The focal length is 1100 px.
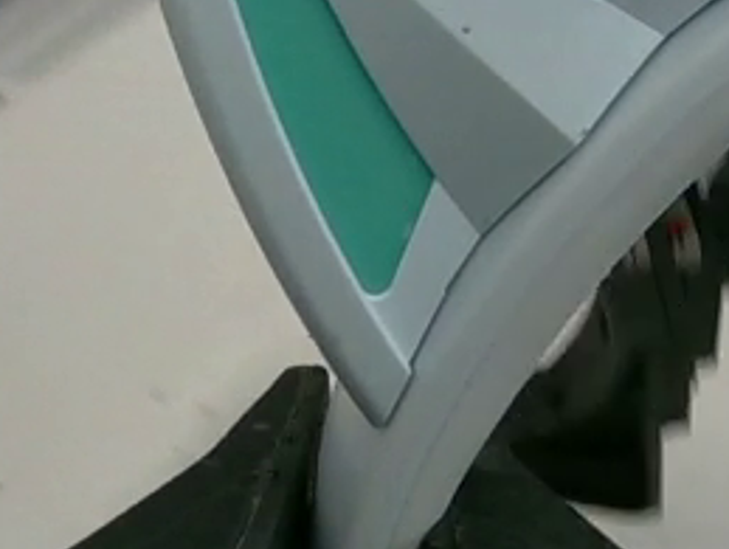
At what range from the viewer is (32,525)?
52.9 cm

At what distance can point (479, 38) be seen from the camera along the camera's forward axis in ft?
0.274

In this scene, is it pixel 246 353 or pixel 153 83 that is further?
pixel 153 83

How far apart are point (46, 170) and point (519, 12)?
0.548 meters

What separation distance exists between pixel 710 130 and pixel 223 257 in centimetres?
52.5

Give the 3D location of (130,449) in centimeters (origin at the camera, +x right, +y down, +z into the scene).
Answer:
(-11.5, 8.6, 55.1)

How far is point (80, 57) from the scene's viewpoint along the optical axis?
63.0 cm

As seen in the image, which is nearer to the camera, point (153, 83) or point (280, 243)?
point (280, 243)

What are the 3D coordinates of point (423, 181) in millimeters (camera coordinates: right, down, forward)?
(5, -7, 88)

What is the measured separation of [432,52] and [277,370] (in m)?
0.504

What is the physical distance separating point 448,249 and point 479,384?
0.012 m

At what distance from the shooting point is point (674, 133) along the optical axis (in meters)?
0.083

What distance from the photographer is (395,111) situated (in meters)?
0.086

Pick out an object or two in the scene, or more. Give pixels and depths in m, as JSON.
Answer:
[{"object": "cat ear", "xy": [353, 4], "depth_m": 0.084}]

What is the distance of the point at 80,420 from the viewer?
0.551 metres

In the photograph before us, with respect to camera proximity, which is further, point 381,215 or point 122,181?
point 122,181

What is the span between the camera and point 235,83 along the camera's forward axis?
0.085 metres

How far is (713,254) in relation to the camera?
0.886 ft
